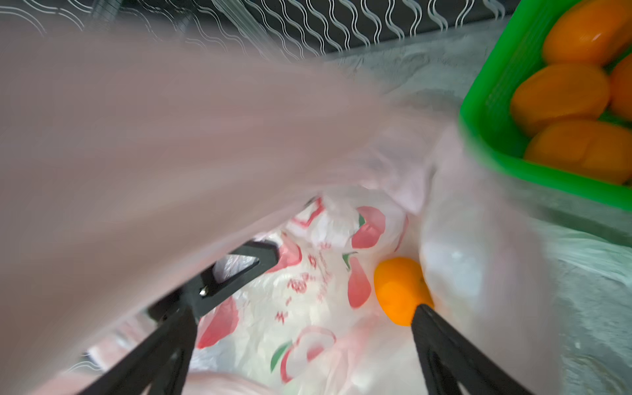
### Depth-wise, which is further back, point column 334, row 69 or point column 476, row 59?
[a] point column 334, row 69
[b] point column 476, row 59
a

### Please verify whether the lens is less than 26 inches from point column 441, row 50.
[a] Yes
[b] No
a

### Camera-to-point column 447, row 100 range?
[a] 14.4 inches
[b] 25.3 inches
a

